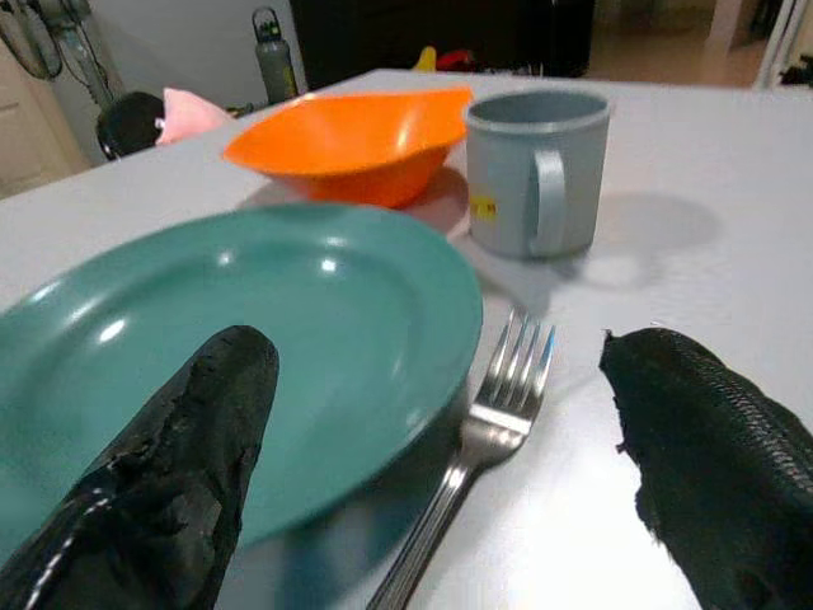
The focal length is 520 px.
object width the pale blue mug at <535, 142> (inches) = 2.7
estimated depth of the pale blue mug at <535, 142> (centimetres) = 24.4
